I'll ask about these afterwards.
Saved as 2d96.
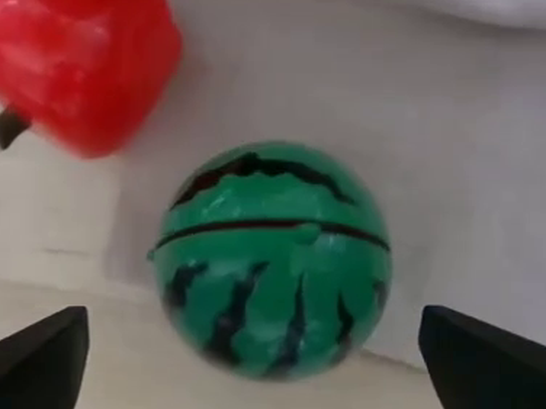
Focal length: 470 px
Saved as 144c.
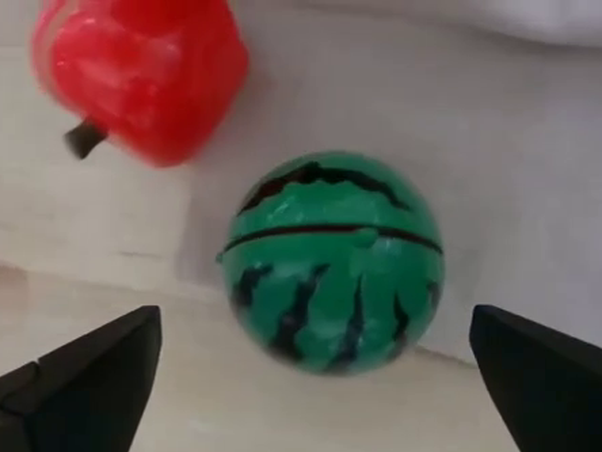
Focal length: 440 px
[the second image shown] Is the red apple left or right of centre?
left
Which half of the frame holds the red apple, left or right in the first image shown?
left
